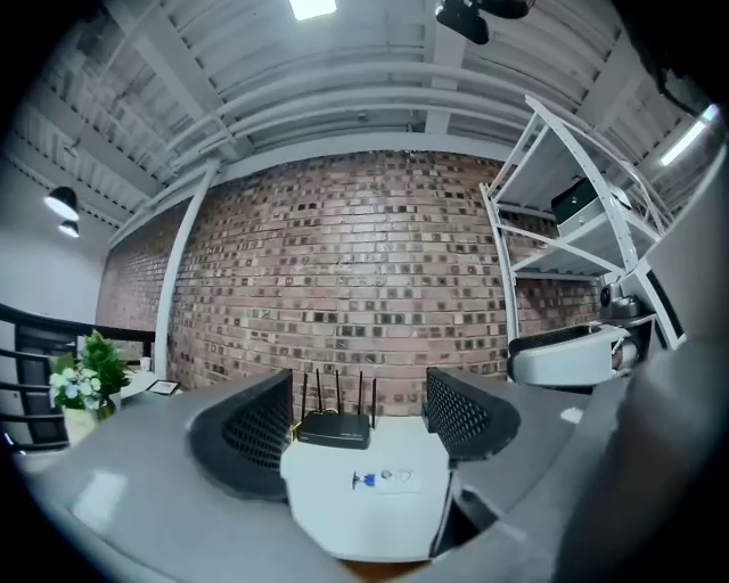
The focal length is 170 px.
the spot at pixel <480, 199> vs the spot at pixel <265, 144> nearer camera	spot at pixel <480, 199>
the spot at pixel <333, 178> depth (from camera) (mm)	1010
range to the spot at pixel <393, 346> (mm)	739
